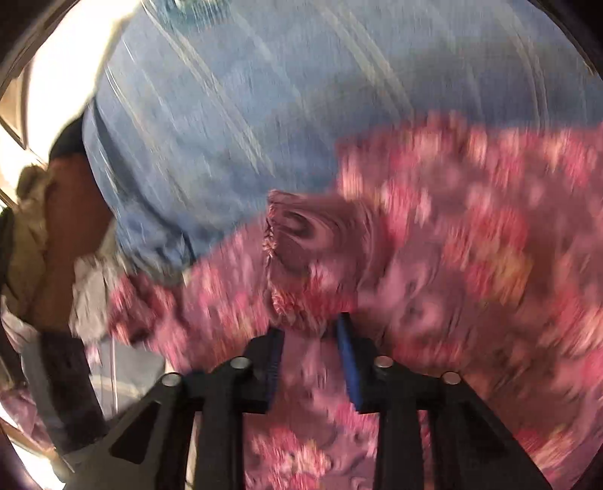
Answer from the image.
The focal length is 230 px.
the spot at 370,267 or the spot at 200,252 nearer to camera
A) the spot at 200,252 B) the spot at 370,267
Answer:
B
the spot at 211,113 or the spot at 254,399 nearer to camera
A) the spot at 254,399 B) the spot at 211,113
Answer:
A
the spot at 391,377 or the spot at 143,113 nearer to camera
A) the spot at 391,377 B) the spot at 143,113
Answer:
A
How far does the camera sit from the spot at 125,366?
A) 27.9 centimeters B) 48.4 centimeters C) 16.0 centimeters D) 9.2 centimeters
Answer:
A
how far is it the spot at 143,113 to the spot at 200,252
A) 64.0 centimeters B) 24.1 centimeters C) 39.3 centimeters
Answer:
B
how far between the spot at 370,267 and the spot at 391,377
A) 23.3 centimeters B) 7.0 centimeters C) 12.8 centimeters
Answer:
B
